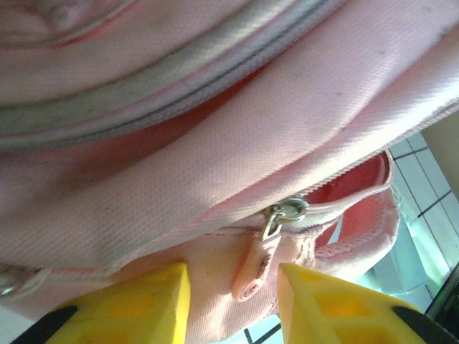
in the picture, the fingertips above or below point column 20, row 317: Above.
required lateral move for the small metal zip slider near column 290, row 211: Right.
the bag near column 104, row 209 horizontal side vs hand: Left.
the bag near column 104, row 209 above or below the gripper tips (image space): Above.
